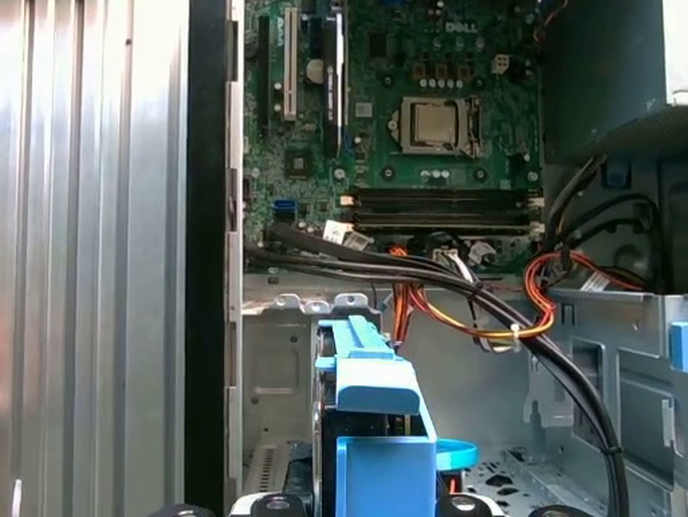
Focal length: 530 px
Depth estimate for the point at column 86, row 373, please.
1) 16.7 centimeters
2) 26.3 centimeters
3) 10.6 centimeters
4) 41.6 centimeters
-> 4
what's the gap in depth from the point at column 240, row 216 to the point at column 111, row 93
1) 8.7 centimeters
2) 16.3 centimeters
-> 2
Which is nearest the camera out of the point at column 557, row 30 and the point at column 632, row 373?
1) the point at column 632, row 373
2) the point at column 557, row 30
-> 1
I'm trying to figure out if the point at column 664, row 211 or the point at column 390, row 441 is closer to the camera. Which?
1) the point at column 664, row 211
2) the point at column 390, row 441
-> 2
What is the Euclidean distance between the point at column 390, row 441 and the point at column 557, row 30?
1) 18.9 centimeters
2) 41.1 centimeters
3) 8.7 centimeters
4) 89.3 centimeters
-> 2
